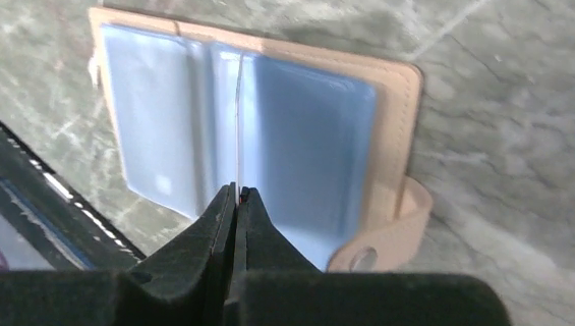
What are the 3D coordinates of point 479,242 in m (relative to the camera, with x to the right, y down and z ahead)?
(0.066, 0.027, 0.158)

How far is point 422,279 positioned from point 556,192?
0.407 feet

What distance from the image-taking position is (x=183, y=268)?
79 mm

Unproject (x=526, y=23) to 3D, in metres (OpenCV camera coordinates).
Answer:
(0.063, -0.037, 0.120)

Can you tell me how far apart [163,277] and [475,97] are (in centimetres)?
10.6

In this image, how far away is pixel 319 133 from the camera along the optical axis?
0.539 feet

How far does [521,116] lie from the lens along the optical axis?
132 mm

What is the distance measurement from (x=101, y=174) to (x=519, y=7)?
24.8 centimetres

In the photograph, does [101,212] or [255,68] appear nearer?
[255,68]

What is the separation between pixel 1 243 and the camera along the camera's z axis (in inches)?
17.89

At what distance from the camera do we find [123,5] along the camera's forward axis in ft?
0.646

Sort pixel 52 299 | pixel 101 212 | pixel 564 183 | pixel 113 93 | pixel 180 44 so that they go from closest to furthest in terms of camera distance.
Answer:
pixel 52 299 → pixel 564 183 → pixel 180 44 → pixel 113 93 → pixel 101 212

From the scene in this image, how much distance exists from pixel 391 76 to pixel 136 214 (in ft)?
0.641

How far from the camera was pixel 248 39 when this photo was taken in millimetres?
165

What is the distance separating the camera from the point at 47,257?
0.387 meters

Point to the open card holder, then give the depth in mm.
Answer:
[306,131], 167 mm

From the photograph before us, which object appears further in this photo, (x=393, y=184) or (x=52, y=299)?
(x=393, y=184)

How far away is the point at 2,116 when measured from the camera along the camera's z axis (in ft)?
1.059
